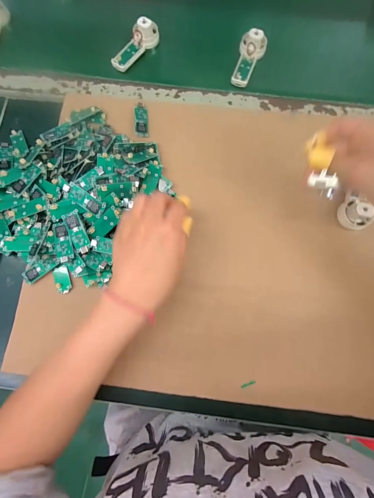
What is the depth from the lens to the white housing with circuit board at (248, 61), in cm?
36.5
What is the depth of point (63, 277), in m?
0.30
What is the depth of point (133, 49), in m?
0.36
